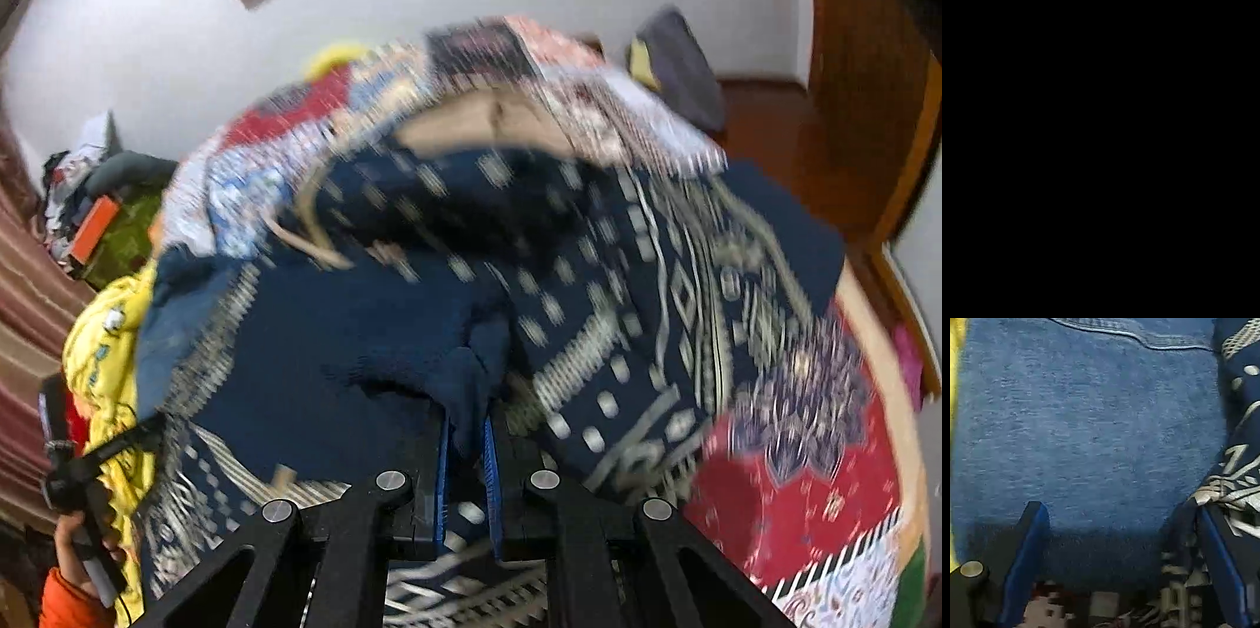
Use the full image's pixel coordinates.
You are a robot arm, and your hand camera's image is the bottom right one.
(1) hey which is further back, the spot at [1256, 318] or the spot at [1040, 614]
Answer in JSON.
Solution: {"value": "spot at [1256, 318]"}
(2) Looking at this photo, what's the depth of the spot at [1105, 400] in cm? Answer in JSON.
Solution: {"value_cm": 14.2}
(3) What is the distance between the camera and the spot at [1034, 606] in cm? Answer in JSON.
Solution: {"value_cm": 14.1}
(4) the spot at [1041, 497] further than 10 cm from cam
Answer in JSON.
Solution: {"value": true}
(5) How far does the camera sit from the spot at [1223, 439] in cm? Answer in JSON.
Solution: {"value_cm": 15.1}
(6) What is the depth value of the spot at [1141, 507] in cm? Answer in JSON.
Solution: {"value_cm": 13.2}
